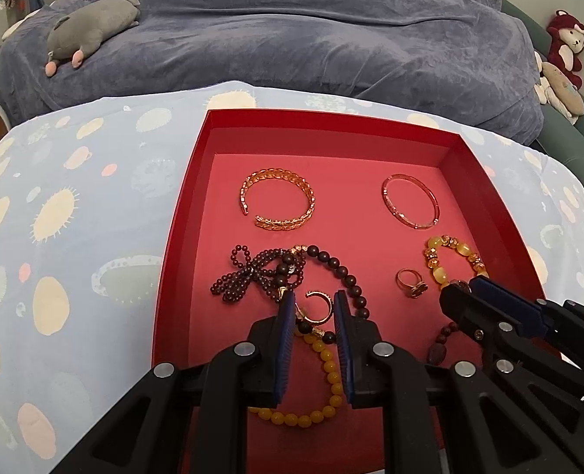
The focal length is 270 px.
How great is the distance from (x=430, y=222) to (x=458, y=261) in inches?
1.63

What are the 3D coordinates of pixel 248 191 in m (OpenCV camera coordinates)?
(-0.035, -0.037, 0.212)

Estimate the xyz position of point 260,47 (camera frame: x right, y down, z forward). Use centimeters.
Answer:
(-9.5, -49.9, 58.1)

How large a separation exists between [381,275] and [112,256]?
0.652 ft

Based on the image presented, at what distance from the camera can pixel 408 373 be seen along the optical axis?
2.51 inches

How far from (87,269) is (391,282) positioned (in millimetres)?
228

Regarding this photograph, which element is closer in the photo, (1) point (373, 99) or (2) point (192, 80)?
(2) point (192, 80)

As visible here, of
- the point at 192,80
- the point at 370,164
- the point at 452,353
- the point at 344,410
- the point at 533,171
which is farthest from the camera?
the point at 192,80

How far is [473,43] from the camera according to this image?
0.704m

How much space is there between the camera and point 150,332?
5.72 inches

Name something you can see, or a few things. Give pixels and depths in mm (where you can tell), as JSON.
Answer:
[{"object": "dark stone", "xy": [411, 285], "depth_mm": 173}, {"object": "red plush toy", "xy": [568, 45]}, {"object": "gold cuff", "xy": [278, 204], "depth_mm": 207}, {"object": "yellow bead bracelet", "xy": [326, 385]}, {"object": "small gold open ring", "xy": [315, 306]}, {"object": "grey plush toy", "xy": [90, 30]}]

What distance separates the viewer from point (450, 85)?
643 mm

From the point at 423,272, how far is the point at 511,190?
22.1 centimetres

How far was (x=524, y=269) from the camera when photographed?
0.145 metres

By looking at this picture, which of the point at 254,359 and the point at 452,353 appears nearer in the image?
the point at 254,359

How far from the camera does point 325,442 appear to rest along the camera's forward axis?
4.65 inches

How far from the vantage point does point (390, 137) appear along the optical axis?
224 millimetres

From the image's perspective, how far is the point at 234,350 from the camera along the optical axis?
7.8cm
